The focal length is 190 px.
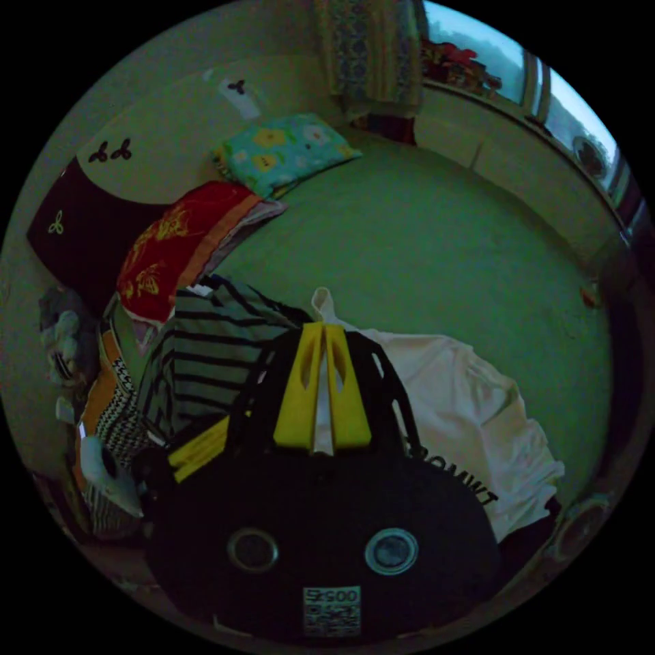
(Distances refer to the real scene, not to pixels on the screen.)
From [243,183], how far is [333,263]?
0.537m

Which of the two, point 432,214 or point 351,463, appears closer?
point 351,463

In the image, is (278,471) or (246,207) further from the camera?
(246,207)

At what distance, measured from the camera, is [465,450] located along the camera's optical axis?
303 millimetres

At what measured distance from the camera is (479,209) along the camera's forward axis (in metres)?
0.591

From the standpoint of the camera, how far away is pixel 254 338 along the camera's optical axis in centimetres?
32.5

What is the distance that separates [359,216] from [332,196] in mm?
173

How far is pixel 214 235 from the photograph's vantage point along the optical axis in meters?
0.537

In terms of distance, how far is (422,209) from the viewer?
59.1 centimetres

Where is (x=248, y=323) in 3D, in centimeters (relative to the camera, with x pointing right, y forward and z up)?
(-14.7, 33.3, 1.7)

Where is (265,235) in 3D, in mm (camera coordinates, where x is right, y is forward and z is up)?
(-222, 603, 345)

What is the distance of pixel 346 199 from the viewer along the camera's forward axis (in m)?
0.633

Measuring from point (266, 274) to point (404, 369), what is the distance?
1.495 feet

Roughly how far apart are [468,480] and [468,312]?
0.424 metres

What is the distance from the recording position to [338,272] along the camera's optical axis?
1.674 feet

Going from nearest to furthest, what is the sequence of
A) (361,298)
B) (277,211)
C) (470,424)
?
(470,424) → (361,298) → (277,211)

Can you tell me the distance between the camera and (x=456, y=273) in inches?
18.94

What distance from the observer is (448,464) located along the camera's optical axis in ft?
1.023

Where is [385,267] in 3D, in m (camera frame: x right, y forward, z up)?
(0.160, 0.503, 0.184)

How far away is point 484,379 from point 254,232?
2.758ft

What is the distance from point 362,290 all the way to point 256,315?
0.273 meters

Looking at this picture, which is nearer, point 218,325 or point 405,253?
point 218,325

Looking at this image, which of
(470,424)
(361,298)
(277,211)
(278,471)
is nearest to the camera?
(278,471)
